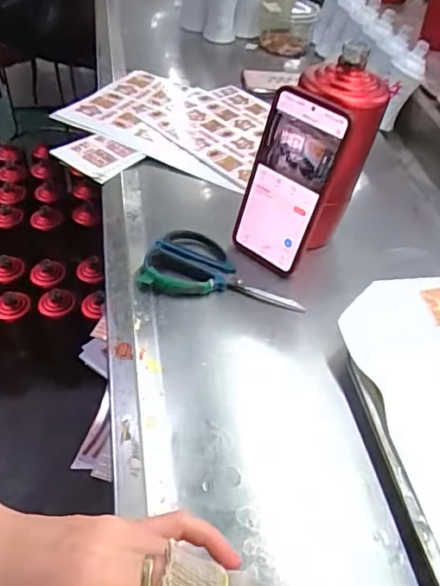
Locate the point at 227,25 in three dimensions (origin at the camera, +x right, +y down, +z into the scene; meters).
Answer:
(0.014, -0.506, 1.012)

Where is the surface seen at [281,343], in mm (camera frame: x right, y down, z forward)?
(59, 49, 493)

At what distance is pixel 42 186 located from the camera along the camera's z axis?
1.339 metres

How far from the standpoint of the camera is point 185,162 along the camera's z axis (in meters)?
0.680

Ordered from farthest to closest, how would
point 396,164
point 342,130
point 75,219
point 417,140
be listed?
point 75,219 → point 417,140 → point 396,164 → point 342,130

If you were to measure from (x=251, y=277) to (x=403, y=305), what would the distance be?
0.151m

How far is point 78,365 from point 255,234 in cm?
67.5

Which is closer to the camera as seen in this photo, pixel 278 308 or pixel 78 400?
pixel 278 308

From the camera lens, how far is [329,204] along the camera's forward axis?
1.763 feet

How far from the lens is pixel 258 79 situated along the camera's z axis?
918 mm

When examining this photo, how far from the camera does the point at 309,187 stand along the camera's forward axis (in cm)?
49.7

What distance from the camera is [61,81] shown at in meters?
1.802

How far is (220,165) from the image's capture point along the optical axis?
2.263ft

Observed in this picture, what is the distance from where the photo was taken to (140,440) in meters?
0.382

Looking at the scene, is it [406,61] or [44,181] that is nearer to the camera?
[406,61]

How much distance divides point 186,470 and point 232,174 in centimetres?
41.4

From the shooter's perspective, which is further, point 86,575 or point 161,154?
point 161,154

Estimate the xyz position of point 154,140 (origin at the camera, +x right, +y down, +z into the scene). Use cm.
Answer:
(-9.0, -20.7, 71.2)

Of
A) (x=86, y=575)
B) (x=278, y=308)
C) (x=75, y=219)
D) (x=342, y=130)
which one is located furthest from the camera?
(x=75, y=219)

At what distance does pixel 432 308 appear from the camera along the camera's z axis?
1.605ft

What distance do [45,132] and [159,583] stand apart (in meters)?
2.157

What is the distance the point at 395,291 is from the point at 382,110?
0.170 m

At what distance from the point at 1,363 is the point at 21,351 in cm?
4.9
